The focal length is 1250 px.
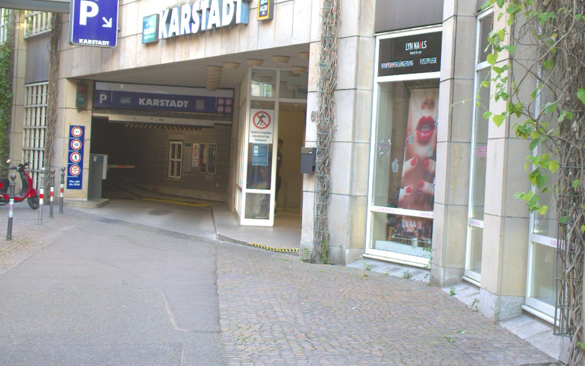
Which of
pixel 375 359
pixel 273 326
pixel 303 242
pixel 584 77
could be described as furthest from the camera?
pixel 303 242

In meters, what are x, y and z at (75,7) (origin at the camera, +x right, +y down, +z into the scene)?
(-5.38, -4.31, 30.79)

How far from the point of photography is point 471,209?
14801 mm

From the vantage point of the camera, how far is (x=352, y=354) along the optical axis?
9790mm

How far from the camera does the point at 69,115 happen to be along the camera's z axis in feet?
105

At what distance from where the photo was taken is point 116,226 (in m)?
25.0

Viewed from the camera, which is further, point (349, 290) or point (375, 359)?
point (349, 290)

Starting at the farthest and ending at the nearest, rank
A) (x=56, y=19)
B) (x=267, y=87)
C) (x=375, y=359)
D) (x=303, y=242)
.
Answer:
1. (x=56, y=19)
2. (x=267, y=87)
3. (x=303, y=242)
4. (x=375, y=359)

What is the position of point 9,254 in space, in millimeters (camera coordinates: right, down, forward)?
(-4212, 1055, 18575)

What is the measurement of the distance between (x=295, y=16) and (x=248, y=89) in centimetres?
978

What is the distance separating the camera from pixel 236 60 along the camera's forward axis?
23078 millimetres

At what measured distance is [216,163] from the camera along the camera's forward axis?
3611cm

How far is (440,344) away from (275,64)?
13.4 meters

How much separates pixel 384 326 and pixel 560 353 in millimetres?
1945

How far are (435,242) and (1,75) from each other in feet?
89.5

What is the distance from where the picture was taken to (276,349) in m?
9.86

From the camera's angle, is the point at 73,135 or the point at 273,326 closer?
the point at 273,326

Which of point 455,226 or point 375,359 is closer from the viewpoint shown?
point 375,359

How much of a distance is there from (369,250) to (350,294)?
3.62m

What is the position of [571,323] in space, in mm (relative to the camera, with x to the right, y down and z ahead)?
(2370, 1186, 10587)

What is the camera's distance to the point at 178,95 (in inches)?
1258

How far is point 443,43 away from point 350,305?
4679 mm

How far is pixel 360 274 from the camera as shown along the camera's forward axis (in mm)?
16716
